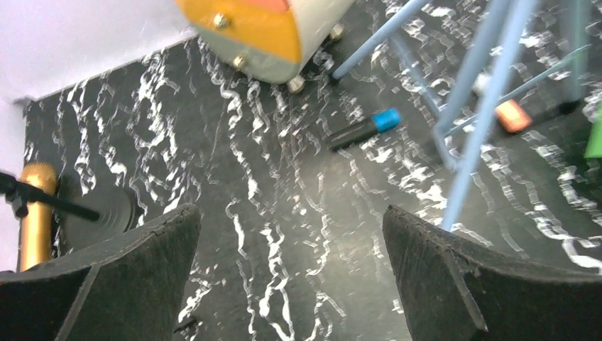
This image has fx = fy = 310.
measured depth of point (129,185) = 0.487 meters.
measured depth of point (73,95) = 0.594 meters.
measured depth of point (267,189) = 0.444 meters.
